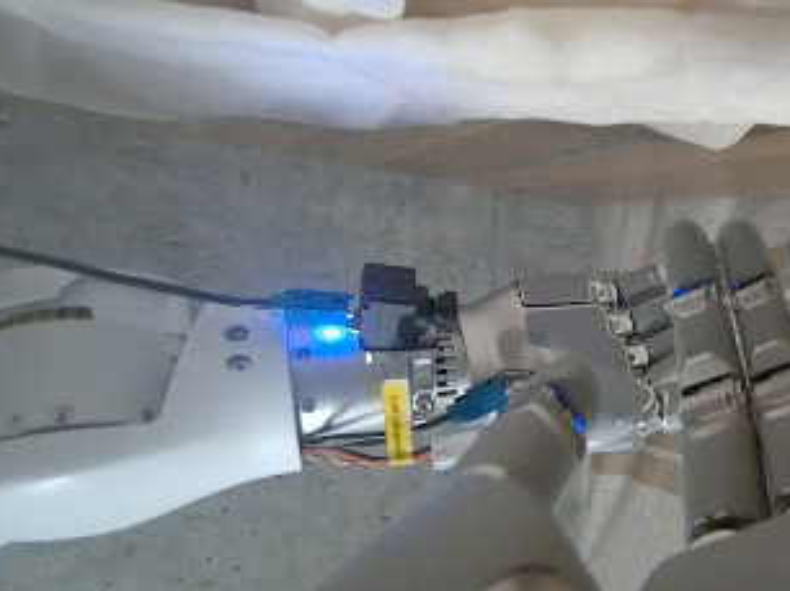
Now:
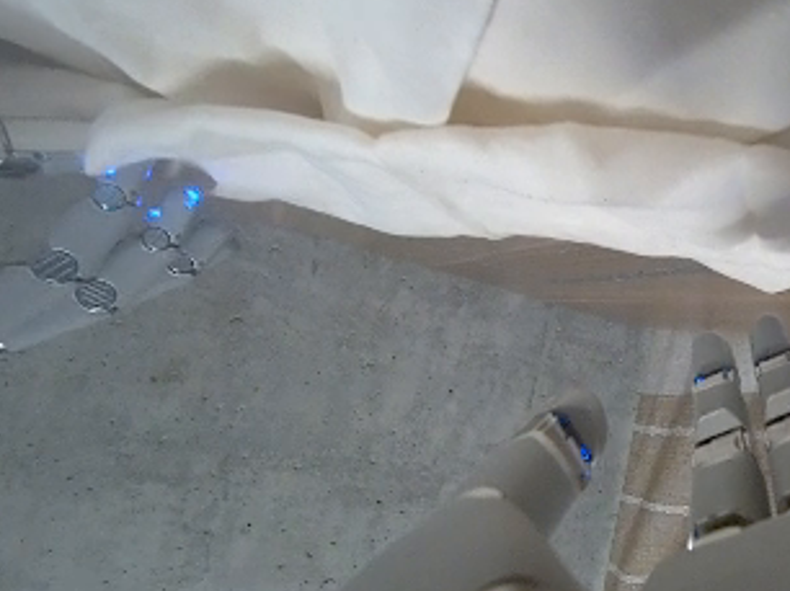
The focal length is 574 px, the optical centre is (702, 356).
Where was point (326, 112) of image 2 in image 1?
[265, 7]
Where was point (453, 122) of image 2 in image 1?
[409, 14]
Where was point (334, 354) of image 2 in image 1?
[285, 268]
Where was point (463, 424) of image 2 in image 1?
hidden
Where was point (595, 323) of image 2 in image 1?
[545, 207]
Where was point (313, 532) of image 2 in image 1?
hidden
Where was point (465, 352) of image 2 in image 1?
[419, 250]
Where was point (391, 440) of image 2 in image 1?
hidden
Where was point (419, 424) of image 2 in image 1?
hidden
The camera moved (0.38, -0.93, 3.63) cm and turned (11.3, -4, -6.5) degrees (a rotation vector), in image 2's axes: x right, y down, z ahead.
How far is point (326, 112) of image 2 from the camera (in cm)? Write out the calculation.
Match in image 1: (265, 7)
Lens distortion: small, but non-square pixels can throw off triangulation
Depth by eye ≈ 20.0 cm
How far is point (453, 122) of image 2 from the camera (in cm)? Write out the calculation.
Match in image 1: (409, 14)
Lens distortion: small, but non-square pixels can throw off triangulation
Depth by eye ≈ 18.6 cm
